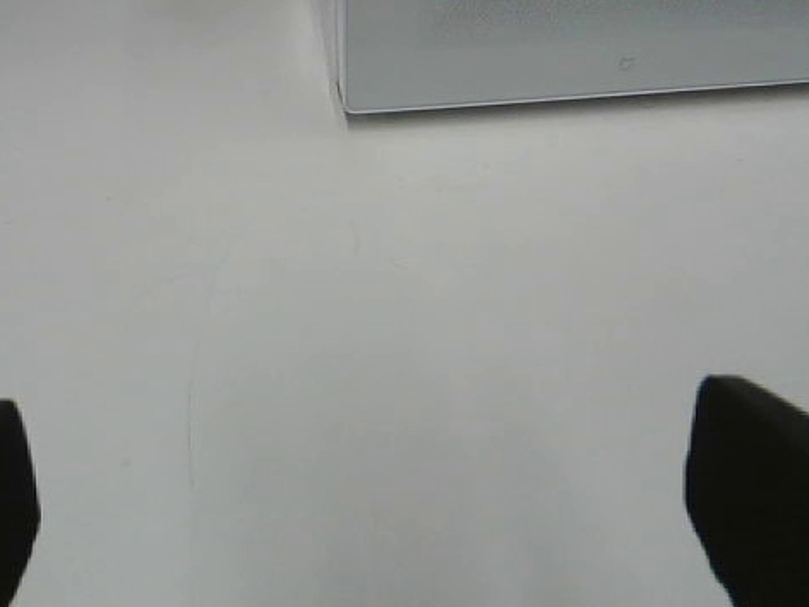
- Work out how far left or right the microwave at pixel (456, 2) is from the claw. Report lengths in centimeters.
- 5.9 centimeters to the right
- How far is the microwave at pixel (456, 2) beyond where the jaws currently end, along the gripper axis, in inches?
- 15.9 inches
